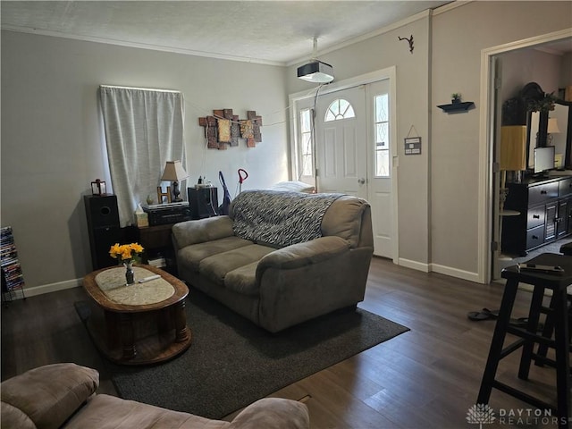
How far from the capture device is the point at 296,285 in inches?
103

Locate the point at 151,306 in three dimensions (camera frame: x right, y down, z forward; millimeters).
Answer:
(-833, 567, 2348)

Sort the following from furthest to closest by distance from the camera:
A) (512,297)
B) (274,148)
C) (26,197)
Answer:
(274,148) → (26,197) → (512,297)

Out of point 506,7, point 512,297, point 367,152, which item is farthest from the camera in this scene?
point 367,152

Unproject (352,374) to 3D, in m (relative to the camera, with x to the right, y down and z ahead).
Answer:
(0.39, 0.94, 2.23)

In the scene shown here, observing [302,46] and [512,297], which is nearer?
[512,297]

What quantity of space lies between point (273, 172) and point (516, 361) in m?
3.93

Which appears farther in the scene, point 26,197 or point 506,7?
point 26,197

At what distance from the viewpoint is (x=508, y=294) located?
1.77 m

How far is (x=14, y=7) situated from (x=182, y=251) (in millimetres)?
2449

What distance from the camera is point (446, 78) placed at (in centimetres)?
361

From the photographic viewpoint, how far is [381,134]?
4.42 meters

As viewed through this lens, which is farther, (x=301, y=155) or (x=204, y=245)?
(x=301, y=155)

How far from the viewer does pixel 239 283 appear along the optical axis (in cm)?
275

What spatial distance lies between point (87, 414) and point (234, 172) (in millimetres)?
4064

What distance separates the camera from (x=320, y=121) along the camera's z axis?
520 centimetres

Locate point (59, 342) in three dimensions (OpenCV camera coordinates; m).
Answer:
(-1.66, 0.94, 2.78)

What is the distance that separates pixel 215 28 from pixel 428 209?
2.84 metres

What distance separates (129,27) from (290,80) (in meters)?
2.39

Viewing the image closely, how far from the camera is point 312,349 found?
8.23 feet

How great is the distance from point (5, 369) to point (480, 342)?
10.1ft

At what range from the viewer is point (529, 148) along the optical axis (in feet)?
15.3

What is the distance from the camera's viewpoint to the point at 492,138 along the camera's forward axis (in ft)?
11.1
